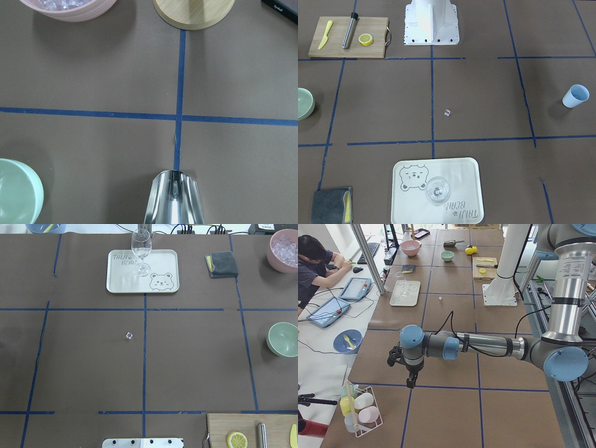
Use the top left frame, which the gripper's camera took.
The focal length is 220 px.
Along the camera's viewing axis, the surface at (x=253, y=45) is 36.8 cm out.
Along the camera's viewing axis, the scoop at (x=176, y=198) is 34.2 cm out.
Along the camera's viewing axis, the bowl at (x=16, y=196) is 37.9 cm out.
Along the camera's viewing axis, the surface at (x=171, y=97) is 37.6 cm out.
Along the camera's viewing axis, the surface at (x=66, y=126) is 39.3 cm out.
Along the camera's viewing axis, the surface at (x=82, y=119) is 39.1 cm out.
